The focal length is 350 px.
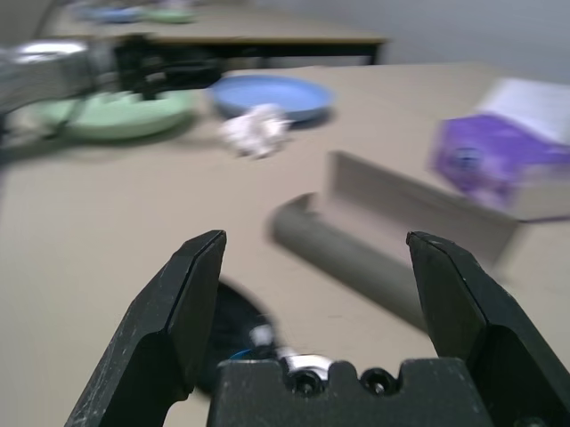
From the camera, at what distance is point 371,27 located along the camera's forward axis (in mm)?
1793

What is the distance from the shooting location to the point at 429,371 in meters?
0.06

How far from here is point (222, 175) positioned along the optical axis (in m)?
0.35

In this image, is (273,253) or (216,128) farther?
(216,128)

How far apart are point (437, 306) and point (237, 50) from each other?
3.763ft

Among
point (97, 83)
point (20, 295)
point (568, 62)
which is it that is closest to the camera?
point (20, 295)

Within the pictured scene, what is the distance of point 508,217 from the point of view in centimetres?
23.3

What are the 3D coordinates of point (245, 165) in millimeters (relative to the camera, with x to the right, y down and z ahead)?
(-36, -50, 372)

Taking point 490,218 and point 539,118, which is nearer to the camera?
point 490,218

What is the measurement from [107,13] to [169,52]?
2.953 feet

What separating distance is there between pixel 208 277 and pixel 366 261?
14.6 cm

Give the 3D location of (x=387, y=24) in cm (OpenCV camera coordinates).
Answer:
(53.6, -93.1, 171.7)

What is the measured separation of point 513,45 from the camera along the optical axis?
4.246ft

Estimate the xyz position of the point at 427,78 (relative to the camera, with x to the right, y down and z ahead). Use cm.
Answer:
(36.5, -33.2, 86.1)

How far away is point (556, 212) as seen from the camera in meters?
0.34

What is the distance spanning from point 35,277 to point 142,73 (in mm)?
234

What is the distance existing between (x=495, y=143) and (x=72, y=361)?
0.38 metres

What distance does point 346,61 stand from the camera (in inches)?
67.22

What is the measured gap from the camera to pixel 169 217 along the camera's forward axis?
28.3 cm

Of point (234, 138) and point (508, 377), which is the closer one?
point (508, 377)

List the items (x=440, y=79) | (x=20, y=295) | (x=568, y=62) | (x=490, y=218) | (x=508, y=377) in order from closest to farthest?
1. (x=508, y=377)
2. (x=20, y=295)
3. (x=490, y=218)
4. (x=440, y=79)
5. (x=568, y=62)

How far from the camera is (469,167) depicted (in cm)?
34.4

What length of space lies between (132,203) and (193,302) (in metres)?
0.23
